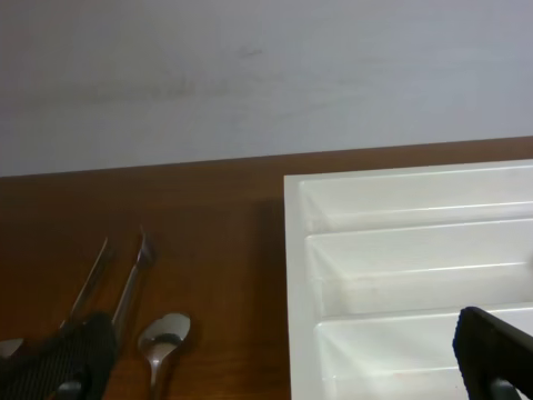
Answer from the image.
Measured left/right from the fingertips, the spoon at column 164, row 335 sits 10.4 cm to the left.
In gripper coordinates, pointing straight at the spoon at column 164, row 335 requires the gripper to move down.
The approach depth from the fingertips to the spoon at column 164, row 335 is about 15.3 cm.
